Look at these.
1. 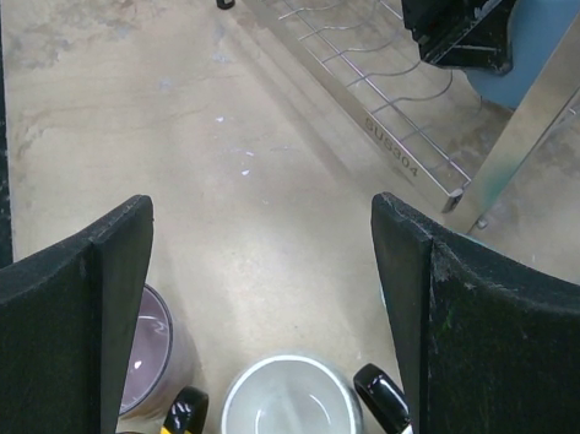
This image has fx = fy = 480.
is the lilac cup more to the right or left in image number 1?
left
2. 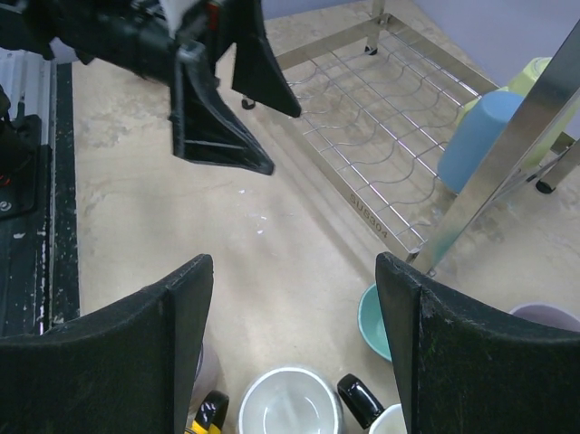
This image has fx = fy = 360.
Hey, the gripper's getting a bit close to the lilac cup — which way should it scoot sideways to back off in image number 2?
left
